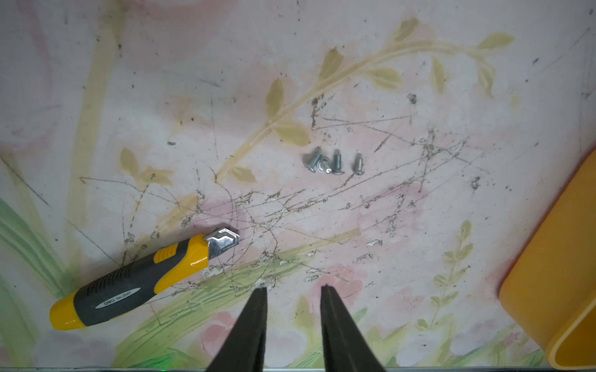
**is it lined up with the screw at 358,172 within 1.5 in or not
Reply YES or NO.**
NO

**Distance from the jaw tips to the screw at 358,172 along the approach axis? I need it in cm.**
Estimated 10 cm.

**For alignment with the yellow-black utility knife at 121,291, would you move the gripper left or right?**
For the yellow-black utility knife at 121,291, it's left.

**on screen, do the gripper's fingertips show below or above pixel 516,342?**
In the photo, the gripper's fingertips are above pixel 516,342.

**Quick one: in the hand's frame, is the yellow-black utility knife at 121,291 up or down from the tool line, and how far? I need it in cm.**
Shift 6 cm down.

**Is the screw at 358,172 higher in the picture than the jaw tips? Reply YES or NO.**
YES.

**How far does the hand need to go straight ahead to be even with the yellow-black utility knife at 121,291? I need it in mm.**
It's 50 mm.

